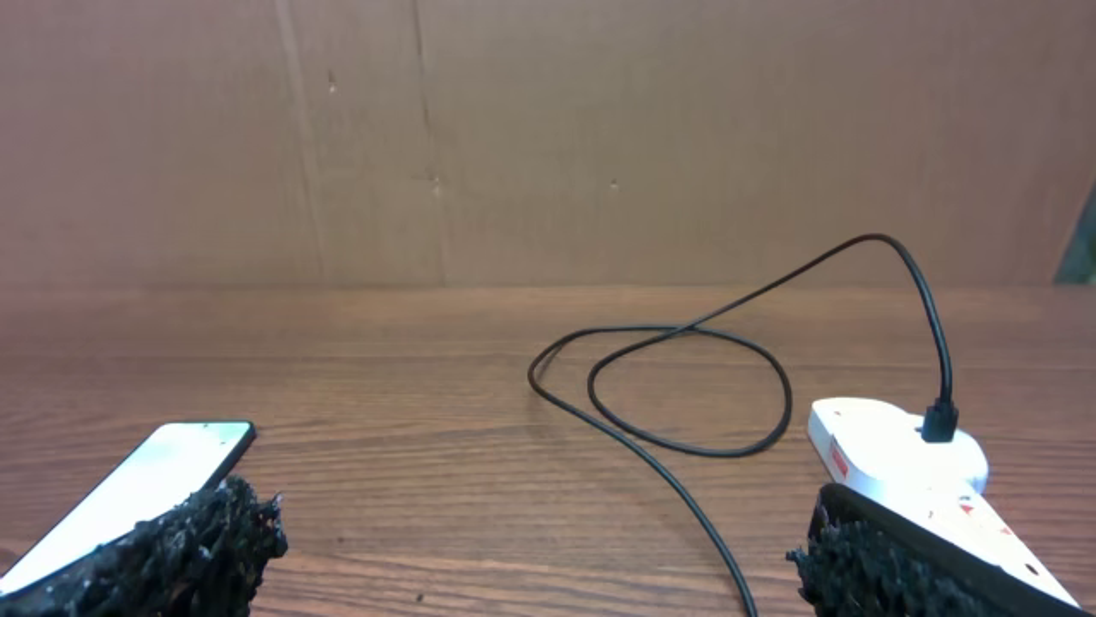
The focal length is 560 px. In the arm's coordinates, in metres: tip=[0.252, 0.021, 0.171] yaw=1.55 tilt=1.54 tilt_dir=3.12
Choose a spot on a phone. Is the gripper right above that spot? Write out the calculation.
Phone: at (153, 477)
Spot straight below the gripper: below the image
Offset right in the image ≈ -0.265 m
Offset up in the image ≈ 0.205 m
Image right, in the arm's axes = (cos(yaw), sin(yaw)) = (cos(1.55), sin(1.55)) = (0.021, 1.000)
Image up, in the arm's axes = (-sin(yaw), cos(yaw)) = (-1.000, 0.021)
Move = offset right × image right + offset up × image up = -0.265 × (0.021, 1.000) + 0.205 × (-1.000, 0.021) = (-0.211, -0.261) m
Goal = tip + move = (0.252, 0.021) + (-0.211, -0.261) = (0.041, -0.240) m
Distance to move = √((-0.211)² + (-0.261)²) = 0.336 m
Lined up (within 0.02 m)? 0.336 ≥ 0.02, so no
